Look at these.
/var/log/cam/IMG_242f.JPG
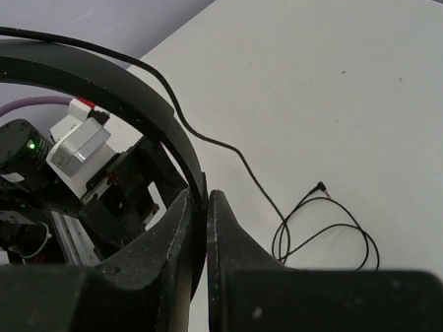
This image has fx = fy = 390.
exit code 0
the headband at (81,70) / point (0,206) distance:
38.6 cm
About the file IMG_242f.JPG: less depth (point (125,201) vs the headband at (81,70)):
the headband at (81,70)
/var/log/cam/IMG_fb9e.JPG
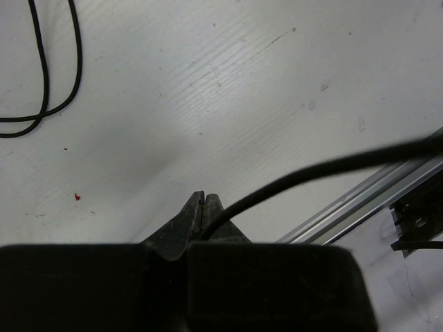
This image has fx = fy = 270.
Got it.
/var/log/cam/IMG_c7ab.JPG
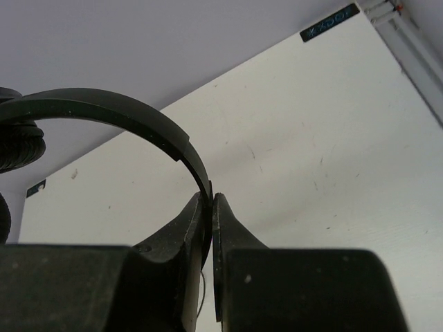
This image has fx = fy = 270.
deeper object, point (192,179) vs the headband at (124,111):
point (192,179)
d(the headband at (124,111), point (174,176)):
49.4 cm
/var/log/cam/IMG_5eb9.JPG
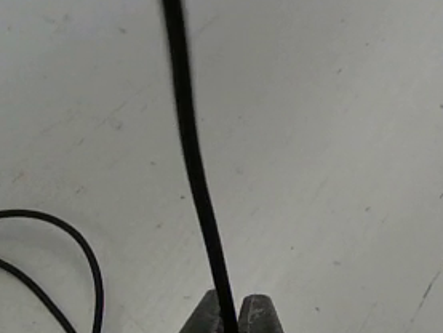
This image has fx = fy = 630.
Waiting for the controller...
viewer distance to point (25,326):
19.8 cm
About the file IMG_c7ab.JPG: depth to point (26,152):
13.0 cm
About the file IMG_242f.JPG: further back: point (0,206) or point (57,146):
point (0,206)
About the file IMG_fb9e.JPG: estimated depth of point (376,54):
19.6 cm
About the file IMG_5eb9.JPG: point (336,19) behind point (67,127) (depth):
4.3 cm
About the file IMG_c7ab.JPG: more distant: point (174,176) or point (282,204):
point (174,176)
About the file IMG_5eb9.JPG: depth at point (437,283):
21.6 cm
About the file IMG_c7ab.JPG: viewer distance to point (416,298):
33.0 cm
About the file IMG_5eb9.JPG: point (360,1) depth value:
29.1 cm
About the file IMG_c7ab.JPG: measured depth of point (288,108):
51.0 cm
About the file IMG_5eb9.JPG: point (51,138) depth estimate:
23.7 cm
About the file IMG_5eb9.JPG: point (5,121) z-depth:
24.0 cm
